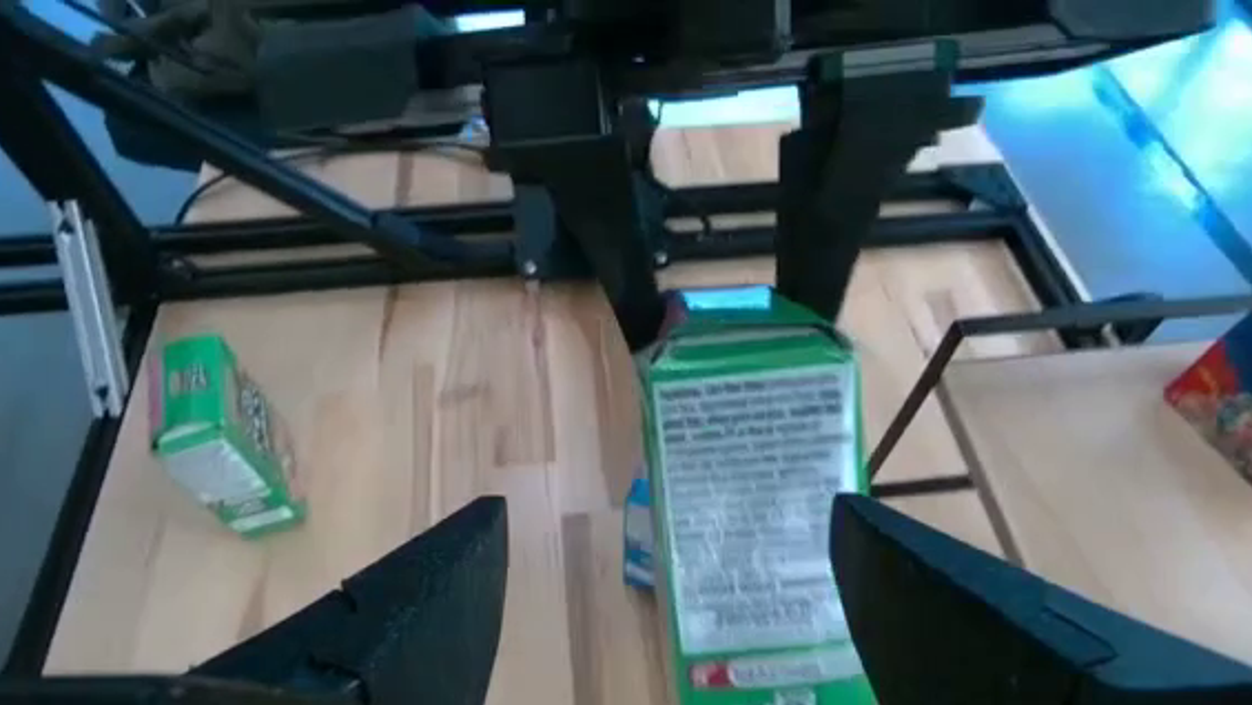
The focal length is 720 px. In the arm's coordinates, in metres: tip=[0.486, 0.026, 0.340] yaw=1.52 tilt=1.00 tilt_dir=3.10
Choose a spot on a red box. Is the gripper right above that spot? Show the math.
Red box: pixel (1239, 395)
Spot straight below the gripper: (667, 616)
Error right in the image ≈ 0.273 m
Error up in the image ≈ 0.147 m
Image right, in the arm's axes = (cos(yaw), sin(yaw)) = (cos(1.52), sin(1.52)) = (0.051, 0.999)
Image up, in the arm's axes = (-sin(yaw), cos(yaw)) = (-0.999, 0.051)
Move = error right * image right + error up * image up = 0.273 * (0.051, 0.999) + 0.147 * (-0.999, 0.051) = (-0.133, 0.280) m
New position = tip + move = (0.486, 0.026) + (-0.133, 0.280) = (0.353, 0.306) m
Length of the move = sqrt((-0.133)^2 + 0.280^2) = 0.310 m
Lined up (within 0.02 m)? 0.310 >= 0.02, so no
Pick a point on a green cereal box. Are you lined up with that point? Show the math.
Green cereal box: pixel (220, 431)
Spot straight below the gripper: (667, 616)
Error right in the image ≈ -0.224 m
Error up in the image ≈ 0.164 m
Image right, in the arm's axes = (cos(yaw), sin(yaw)) = (cos(1.52), sin(1.52)) = (0.051, 0.999)
Image up, in the arm's axes = (-sin(yaw), cos(yaw)) = (-0.999, 0.051)
Move = error right * image right + error up * image up = -0.224 * (0.051, 0.999) + 0.164 * (-0.999, 0.051) = (-0.175, -0.215) m
New position = tip + move = (0.486, 0.026) + (-0.175, -0.215) = (0.311, -0.189) m
Length of the move = sqrt((-0.175)^2 + (-0.215)^2) = 0.277 m
Lined up (within 0.02 m)? 0.277 >= 0.02, so no
